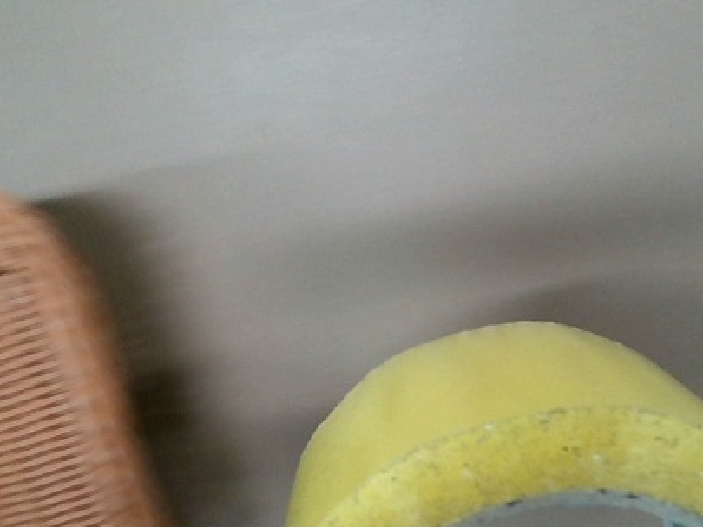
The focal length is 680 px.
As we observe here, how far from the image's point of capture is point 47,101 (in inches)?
10.92

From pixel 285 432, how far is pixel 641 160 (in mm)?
182

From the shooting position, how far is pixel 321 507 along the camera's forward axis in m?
0.114

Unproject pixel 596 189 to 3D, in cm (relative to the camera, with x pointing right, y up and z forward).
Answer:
(9.3, 2.8, 25.8)

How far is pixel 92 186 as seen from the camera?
0.924ft

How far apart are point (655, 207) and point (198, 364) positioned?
0.644 ft

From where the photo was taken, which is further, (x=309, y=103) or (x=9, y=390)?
(x=9, y=390)

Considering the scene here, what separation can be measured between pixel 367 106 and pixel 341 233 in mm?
50

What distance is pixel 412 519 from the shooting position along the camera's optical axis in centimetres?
10.6

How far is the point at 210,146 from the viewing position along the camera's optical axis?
27.2cm

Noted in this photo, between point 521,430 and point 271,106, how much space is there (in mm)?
194

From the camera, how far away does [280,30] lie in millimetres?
261

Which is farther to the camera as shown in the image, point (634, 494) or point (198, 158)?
point (198, 158)

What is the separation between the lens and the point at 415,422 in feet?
0.379

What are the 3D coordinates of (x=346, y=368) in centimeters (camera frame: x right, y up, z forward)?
(-0.2, -4.5, 28.3)

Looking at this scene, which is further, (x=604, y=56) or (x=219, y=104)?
(x=219, y=104)

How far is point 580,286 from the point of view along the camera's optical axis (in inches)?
10.45

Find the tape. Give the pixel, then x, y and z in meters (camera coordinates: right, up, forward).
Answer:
(563,494), at (0.034, -0.037, 0.104)
